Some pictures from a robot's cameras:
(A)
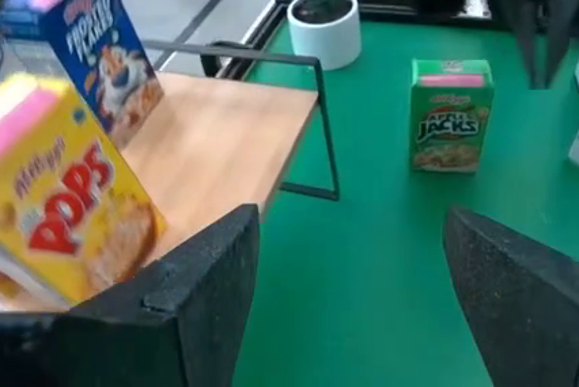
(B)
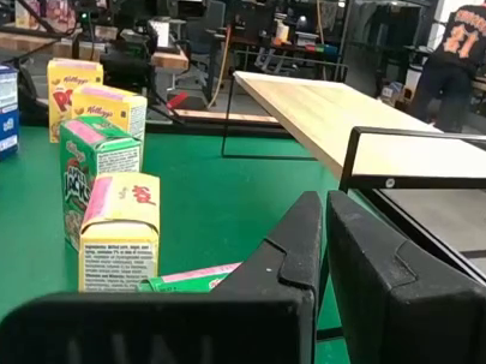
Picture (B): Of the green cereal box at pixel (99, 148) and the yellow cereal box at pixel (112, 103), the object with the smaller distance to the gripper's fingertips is the green cereal box.
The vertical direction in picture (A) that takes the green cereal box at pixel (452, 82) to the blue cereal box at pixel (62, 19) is up.
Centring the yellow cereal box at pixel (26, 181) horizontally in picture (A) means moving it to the right.
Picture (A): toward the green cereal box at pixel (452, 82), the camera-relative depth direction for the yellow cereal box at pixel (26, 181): farther
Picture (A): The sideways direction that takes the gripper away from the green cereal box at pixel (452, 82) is left.
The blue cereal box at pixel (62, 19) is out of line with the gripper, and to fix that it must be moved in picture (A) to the right.
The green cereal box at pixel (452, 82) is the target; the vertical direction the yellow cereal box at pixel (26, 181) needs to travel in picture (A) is up.
